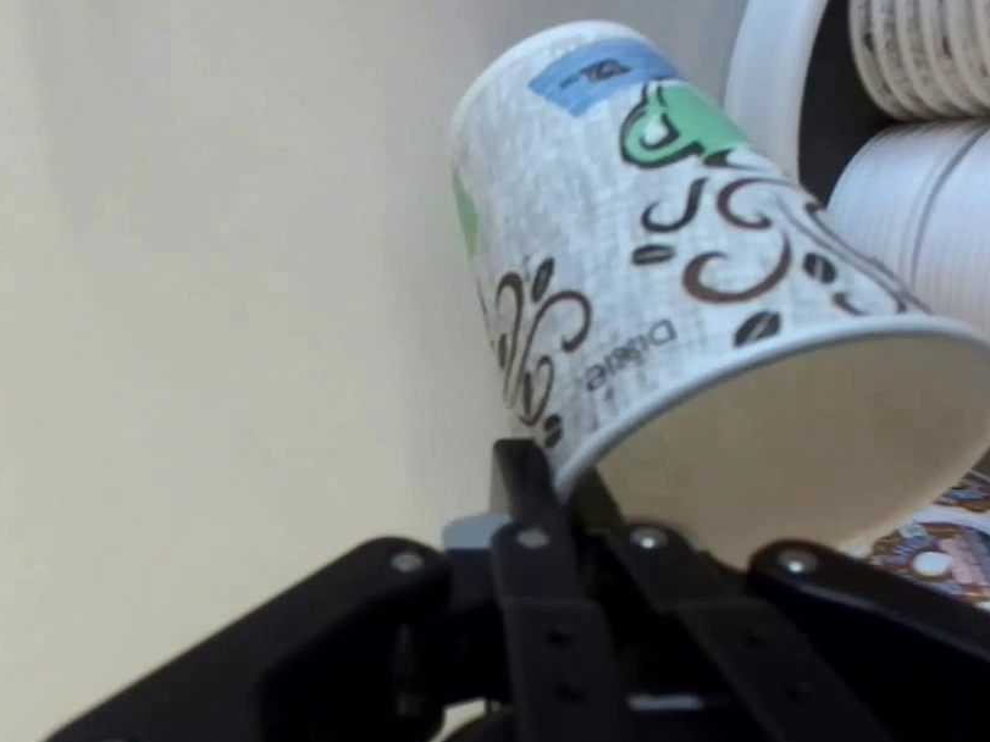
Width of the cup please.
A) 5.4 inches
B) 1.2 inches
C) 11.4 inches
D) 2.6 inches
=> D) 2.6 inches
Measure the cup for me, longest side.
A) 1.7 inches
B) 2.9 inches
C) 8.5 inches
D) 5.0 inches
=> D) 5.0 inches
